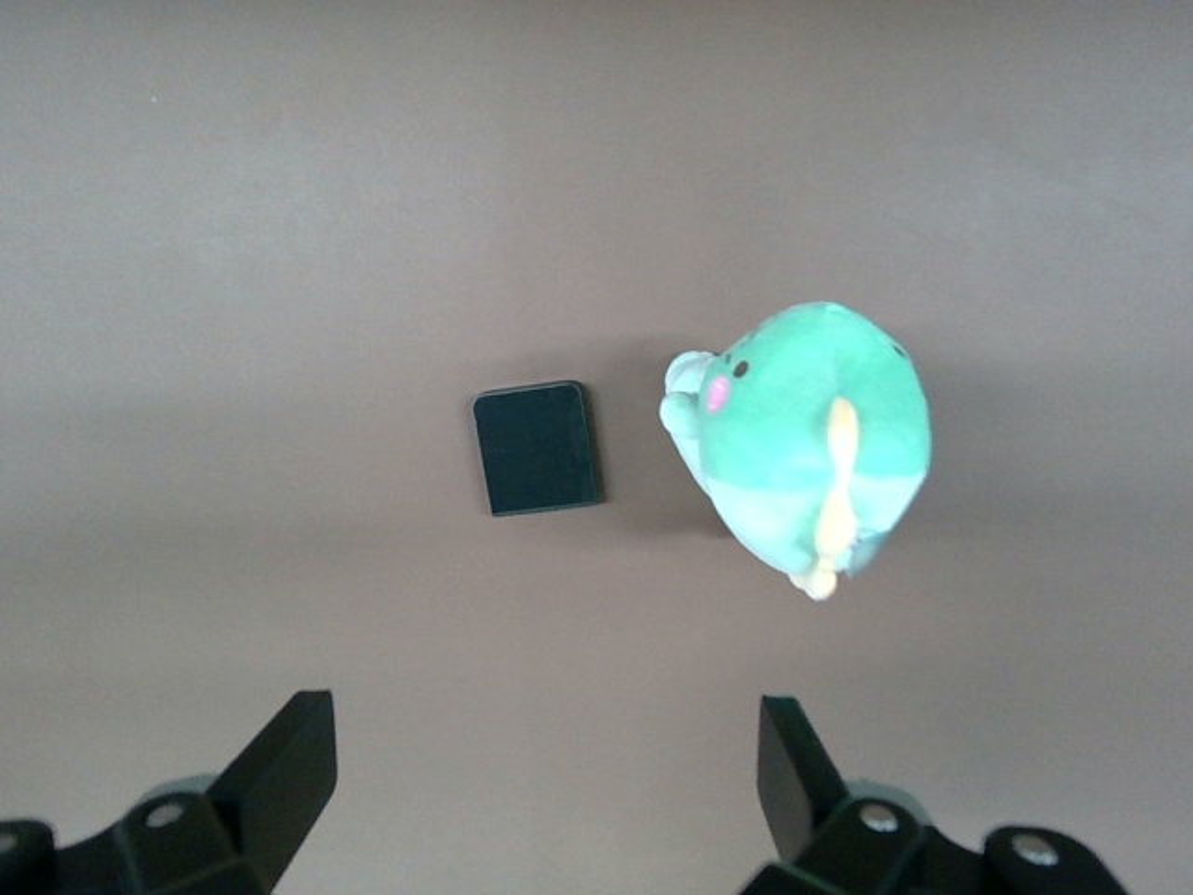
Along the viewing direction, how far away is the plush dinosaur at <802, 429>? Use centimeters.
Relative to the camera, the plush dinosaur at <802, 429> sits at a depth of 29.8 centimetres.
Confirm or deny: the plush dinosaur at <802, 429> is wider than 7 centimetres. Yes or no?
yes
